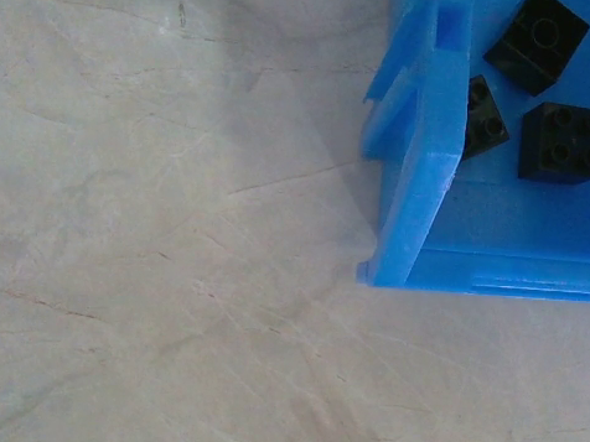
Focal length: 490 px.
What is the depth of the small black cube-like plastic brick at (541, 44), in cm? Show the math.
Actual size: about 3.0 cm
Endpoints: (512, 23), (566, 62)
Size in pixels = sqrt((566 - 512)^2 + (62 - 23)^2) = 67 px
Depth = focal length * actual size / size in pixels = 490 * 3.0 / 67 = 21.9 cm
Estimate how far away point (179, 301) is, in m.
0.218
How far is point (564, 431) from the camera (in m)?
0.250
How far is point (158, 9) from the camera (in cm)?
21.3
